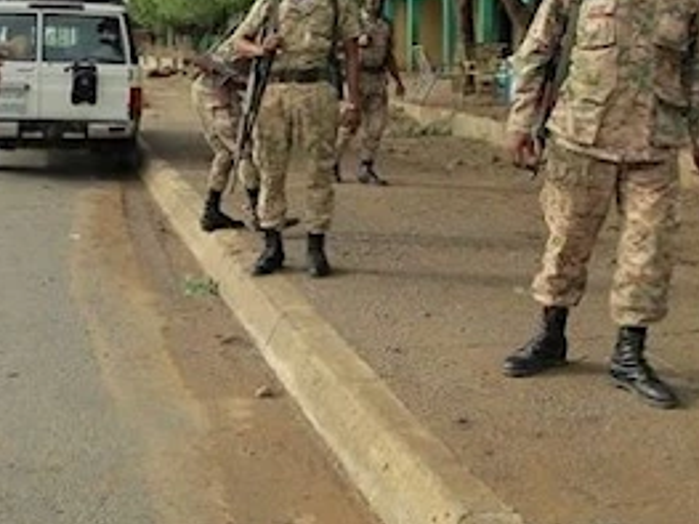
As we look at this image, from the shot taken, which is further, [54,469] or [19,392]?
[19,392]

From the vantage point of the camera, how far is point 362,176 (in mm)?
10178

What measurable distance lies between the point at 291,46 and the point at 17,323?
2.09 meters

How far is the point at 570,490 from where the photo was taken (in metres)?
3.43

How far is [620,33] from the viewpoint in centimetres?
421

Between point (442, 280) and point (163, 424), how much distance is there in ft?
7.55

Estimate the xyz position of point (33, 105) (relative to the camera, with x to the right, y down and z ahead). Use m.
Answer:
(-3.19, -1.58, 11.15)

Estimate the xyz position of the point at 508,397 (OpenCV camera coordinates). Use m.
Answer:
(0.58, 0.50, 4.27)

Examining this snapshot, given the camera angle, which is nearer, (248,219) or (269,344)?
(269,344)

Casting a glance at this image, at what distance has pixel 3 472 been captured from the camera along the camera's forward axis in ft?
12.5

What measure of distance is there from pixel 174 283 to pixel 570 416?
3491 mm

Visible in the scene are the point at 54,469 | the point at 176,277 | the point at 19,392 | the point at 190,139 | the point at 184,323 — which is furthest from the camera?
the point at 190,139

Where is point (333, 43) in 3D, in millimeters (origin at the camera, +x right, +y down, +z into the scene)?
(-90, -1207, 6259)

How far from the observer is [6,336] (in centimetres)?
551

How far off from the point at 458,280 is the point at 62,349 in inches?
86.3

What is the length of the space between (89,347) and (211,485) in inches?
72.3

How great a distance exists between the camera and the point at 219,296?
21.8ft

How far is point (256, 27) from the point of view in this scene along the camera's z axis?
629cm

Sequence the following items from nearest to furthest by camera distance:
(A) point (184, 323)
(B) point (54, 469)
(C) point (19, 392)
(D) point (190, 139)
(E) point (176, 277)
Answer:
(B) point (54, 469) → (C) point (19, 392) → (A) point (184, 323) → (E) point (176, 277) → (D) point (190, 139)

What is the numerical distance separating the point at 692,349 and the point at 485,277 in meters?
1.60

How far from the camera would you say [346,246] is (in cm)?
719

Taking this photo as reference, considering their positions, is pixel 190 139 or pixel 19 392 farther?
pixel 190 139

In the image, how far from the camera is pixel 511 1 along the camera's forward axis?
14.5 metres
